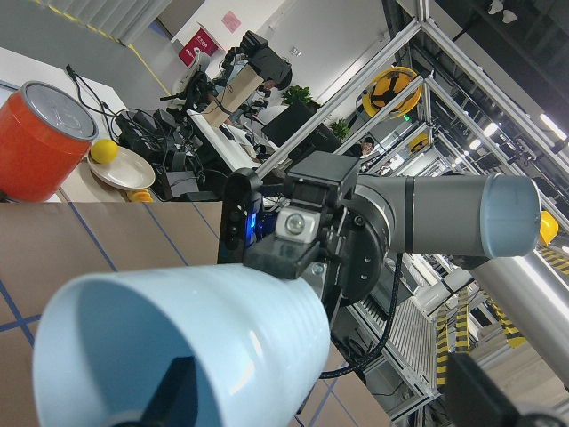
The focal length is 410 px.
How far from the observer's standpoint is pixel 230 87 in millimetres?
2361

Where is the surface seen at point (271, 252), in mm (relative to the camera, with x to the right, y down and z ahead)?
(-6, 15, 168)

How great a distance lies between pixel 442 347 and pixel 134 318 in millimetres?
2576

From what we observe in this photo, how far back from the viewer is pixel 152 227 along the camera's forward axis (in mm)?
1079

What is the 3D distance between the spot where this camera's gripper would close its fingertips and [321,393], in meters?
1.100

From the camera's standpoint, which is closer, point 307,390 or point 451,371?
point 451,371

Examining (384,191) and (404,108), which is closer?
(384,191)

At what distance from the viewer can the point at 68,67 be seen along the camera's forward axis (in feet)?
4.826

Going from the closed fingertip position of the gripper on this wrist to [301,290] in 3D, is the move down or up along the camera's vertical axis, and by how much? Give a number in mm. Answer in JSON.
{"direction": "up", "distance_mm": 25}

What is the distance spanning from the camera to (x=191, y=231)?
121.9 centimetres

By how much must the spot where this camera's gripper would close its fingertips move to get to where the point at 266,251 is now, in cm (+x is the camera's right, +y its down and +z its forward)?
(-2.1, -4.3, 0.8)

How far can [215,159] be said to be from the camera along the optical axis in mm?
2232

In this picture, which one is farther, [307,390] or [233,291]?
[307,390]

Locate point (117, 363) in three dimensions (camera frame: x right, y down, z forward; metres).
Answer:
(-0.062, 0.054, 0.151)

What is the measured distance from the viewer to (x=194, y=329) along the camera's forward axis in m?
0.110

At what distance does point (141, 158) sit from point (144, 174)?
6.0cm

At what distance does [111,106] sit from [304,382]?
1573 mm

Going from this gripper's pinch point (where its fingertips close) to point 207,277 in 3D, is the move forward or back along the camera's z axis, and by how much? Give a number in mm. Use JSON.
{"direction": "back", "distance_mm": 25}

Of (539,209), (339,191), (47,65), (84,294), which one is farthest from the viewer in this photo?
(47,65)

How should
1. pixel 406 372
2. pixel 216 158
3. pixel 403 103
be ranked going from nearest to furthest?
pixel 406 372, pixel 403 103, pixel 216 158

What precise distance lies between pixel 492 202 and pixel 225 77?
222.2 centimetres

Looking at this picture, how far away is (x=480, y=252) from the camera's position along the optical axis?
0.371m

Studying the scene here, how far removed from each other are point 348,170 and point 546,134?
1183mm

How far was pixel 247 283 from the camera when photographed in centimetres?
14.8

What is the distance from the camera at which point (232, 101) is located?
238.8 cm

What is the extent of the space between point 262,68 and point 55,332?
7.637 ft

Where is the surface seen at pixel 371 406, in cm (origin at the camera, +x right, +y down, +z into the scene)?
(27.5, 62.4, 134.7)
